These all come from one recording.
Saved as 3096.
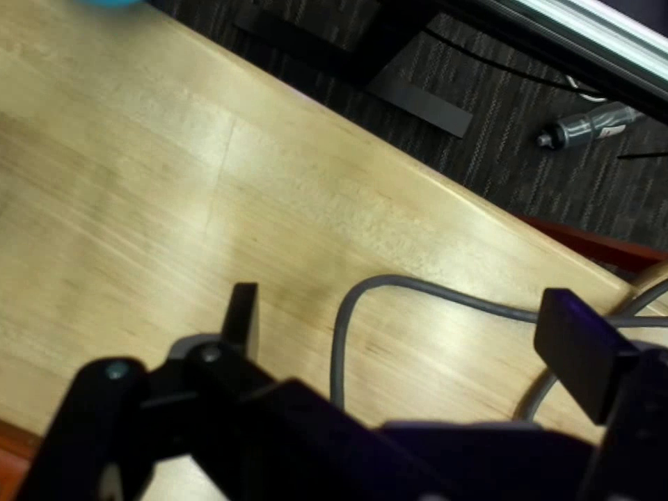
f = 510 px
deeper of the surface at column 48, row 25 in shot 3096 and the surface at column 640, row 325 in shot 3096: surface at column 640, row 325 in shot 3096
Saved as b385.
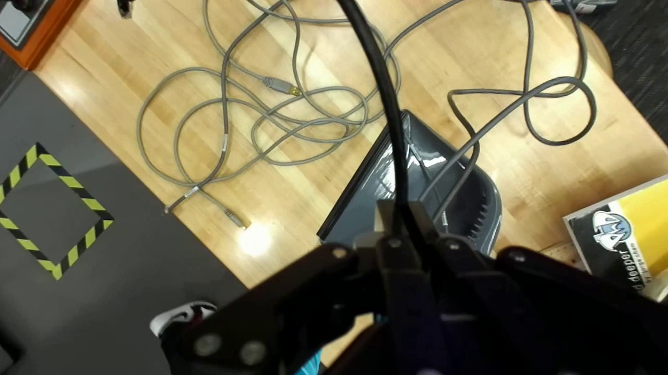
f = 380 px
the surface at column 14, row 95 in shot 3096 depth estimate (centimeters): 23.4
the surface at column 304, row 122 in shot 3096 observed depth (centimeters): 25.3
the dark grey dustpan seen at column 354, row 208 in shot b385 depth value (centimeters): 57.3
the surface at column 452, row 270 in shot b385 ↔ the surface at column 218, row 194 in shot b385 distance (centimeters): 53.2
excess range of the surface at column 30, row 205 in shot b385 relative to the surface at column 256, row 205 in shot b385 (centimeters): 111.0
